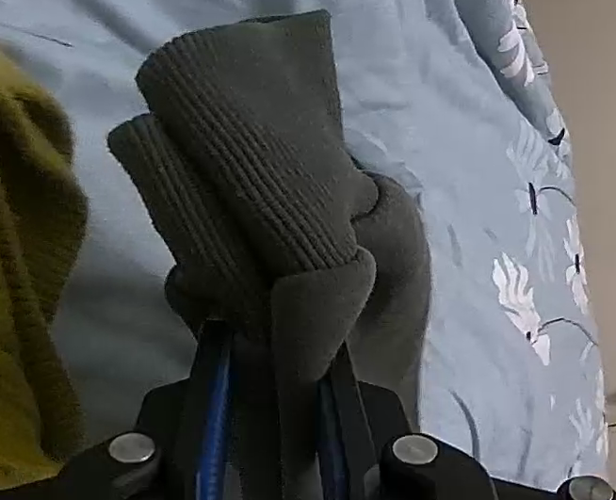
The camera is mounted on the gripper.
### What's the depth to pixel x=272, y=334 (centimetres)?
10.1 cm

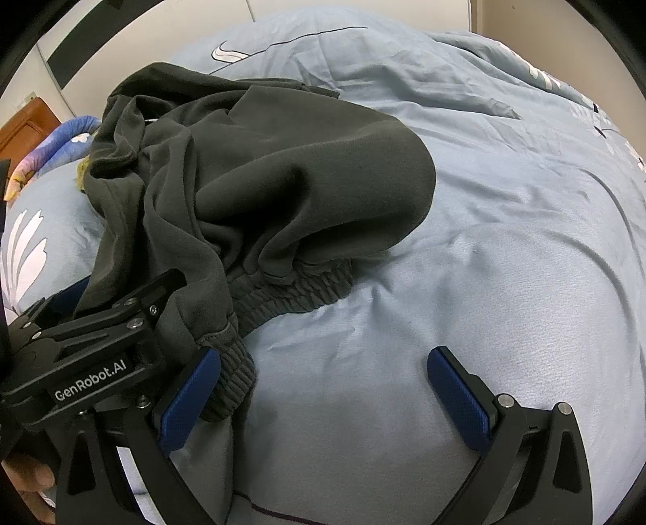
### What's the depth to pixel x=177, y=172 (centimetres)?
10.5 cm

